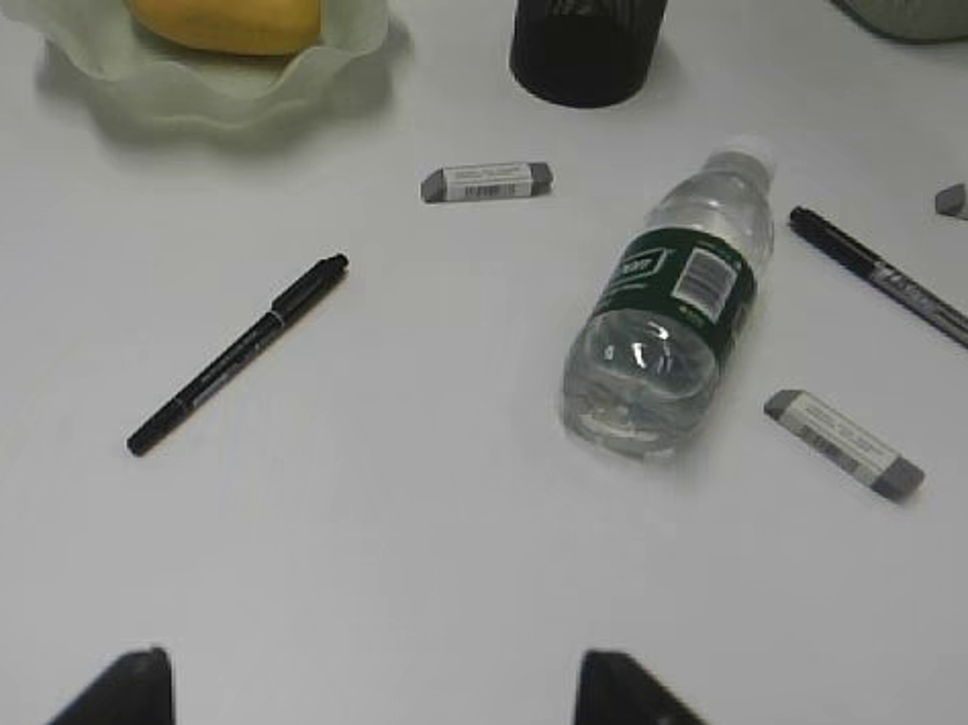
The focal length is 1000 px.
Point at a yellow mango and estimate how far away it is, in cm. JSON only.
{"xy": [293, 29], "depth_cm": 55.0}
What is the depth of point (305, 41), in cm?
55.8
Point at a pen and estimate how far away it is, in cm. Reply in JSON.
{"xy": [315, 284], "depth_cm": 46.7}
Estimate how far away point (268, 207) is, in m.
0.509
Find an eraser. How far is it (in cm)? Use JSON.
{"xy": [836, 438], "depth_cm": 41.8}
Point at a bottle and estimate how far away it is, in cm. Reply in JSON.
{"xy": [646, 362], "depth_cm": 39.1}
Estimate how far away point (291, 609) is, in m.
0.381
